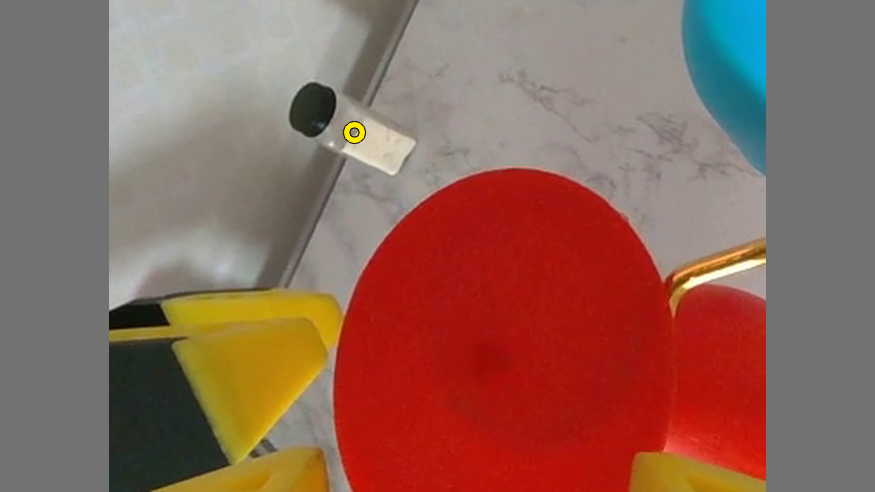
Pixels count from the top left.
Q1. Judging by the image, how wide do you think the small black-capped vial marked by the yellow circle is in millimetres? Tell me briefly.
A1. Approximately 44 mm.

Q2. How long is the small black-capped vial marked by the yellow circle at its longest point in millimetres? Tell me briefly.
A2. 110 mm end to end.

